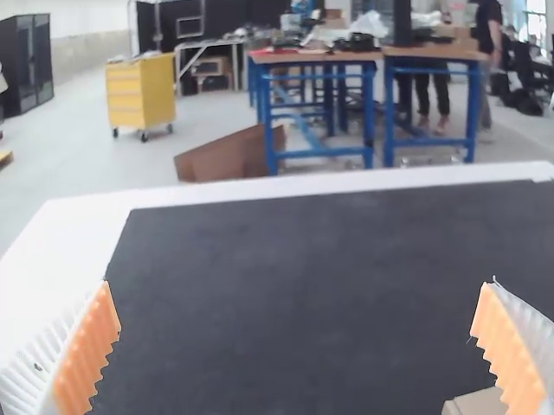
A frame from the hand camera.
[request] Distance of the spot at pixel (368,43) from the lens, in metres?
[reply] 2.82
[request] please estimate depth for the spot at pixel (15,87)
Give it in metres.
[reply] 5.95
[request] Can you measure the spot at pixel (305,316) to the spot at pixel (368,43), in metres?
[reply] 2.58
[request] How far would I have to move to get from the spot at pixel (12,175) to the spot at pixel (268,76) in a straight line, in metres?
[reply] 2.80
